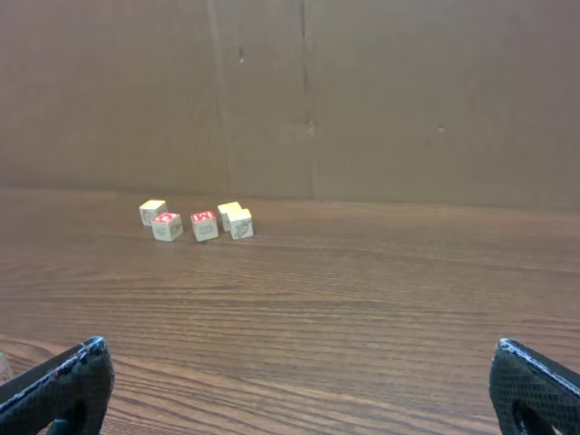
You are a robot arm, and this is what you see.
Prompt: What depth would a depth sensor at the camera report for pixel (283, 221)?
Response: Pixel (283, 221) appears at a camera distance of 23.2 inches.

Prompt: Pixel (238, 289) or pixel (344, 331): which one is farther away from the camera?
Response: Of pixel (238, 289) and pixel (344, 331), the more remote from the camera is pixel (238, 289).

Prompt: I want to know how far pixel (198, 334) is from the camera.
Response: The camera is separated from pixel (198, 334) by 15.0 inches.

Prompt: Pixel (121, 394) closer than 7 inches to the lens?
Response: no

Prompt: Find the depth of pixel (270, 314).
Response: The distance from the camera to pixel (270, 314) is 15.7 inches.

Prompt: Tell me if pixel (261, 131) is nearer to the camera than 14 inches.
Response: no

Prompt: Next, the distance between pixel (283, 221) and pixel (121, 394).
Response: As the crow flies, pixel (283, 221) to pixel (121, 394) is 12.8 inches.

